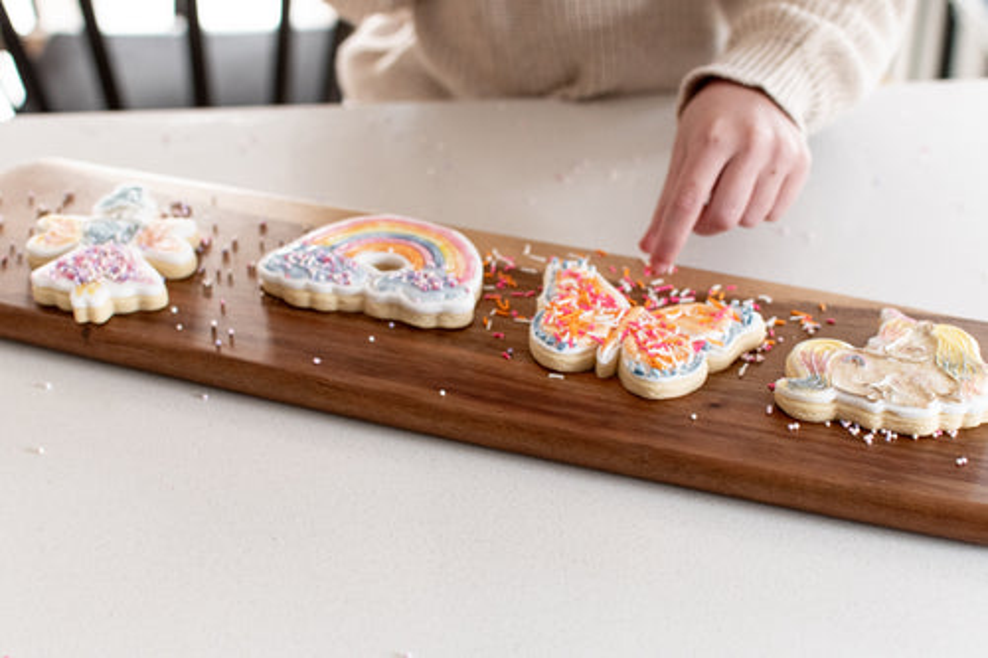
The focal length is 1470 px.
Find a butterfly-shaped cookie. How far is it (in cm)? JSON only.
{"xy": [635, 334], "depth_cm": 60.4}
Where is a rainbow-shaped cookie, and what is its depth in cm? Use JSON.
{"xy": [380, 271], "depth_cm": 66.1}
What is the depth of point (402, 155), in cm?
80.0
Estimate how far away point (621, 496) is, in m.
0.569
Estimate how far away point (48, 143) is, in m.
0.795
